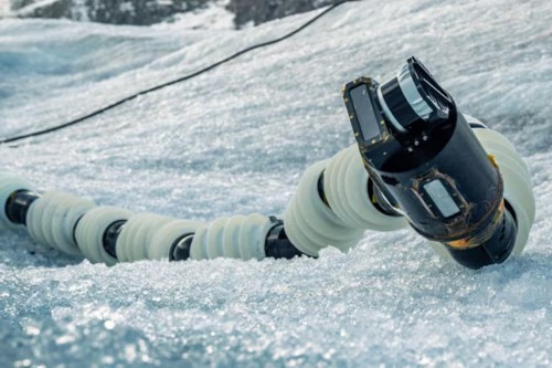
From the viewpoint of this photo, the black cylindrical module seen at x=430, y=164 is 6 feet away.
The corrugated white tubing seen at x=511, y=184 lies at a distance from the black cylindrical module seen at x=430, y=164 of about 1 foot.
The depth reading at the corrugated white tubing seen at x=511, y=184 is 6 feet.
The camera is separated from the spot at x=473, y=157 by 6 feet.
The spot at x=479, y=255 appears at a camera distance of 6 feet.
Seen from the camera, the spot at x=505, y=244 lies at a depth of 6 feet.
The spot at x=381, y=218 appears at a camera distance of 7 feet.
